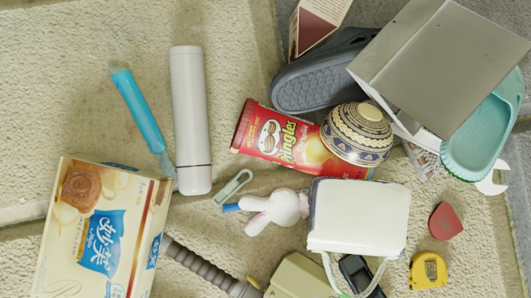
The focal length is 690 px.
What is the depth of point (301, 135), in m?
1.013
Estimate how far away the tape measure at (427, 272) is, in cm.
112.2
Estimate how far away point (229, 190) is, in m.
1.044
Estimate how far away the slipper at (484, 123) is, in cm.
109.6
